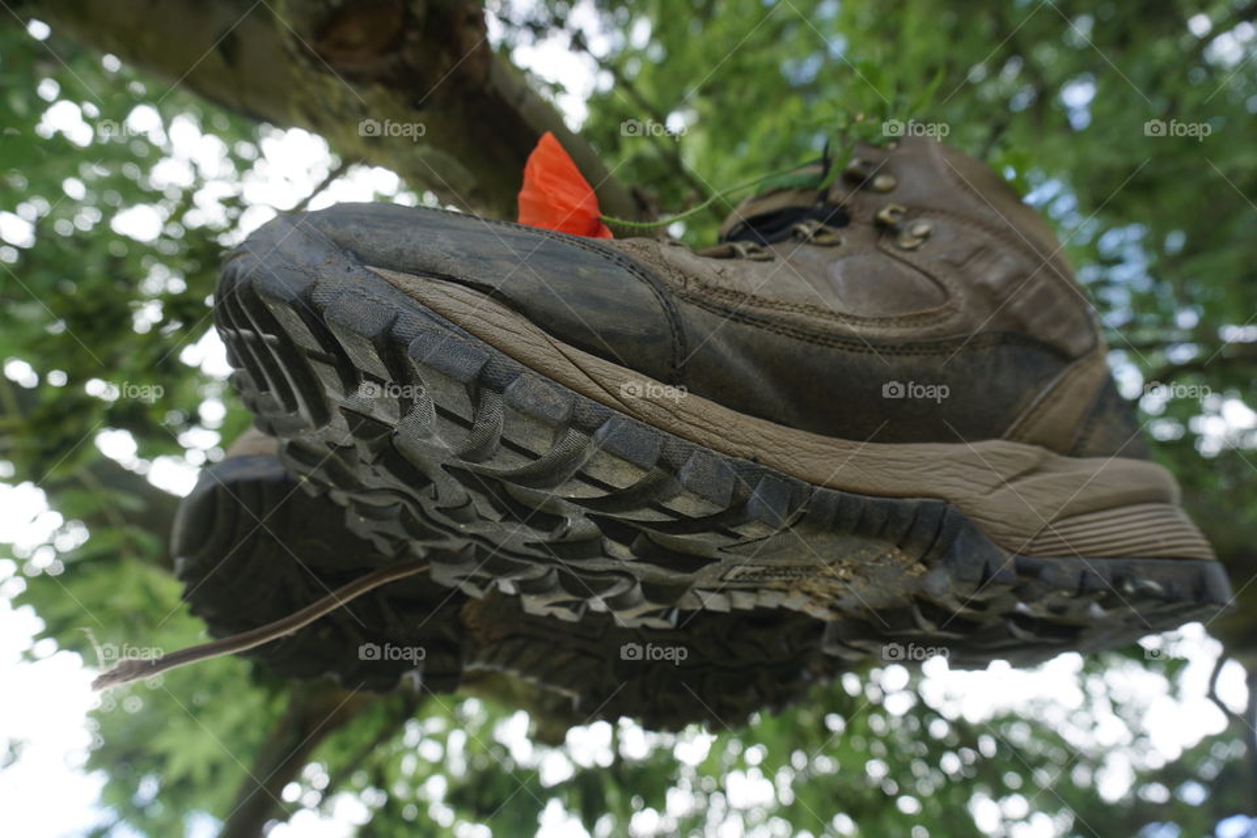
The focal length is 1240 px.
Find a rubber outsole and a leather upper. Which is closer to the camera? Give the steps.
Rubber outsole: pixel (631, 490), depth ≈ 32.6 cm
Leather upper: pixel (817, 301), depth ≈ 39.5 cm
Comparison: 32.6 < 39.5
Closer: rubber outsole
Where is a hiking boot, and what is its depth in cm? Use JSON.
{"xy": [733, 414], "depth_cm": 35.4}
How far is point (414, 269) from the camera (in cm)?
32.5
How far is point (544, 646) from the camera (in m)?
0.486
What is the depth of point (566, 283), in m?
0.340
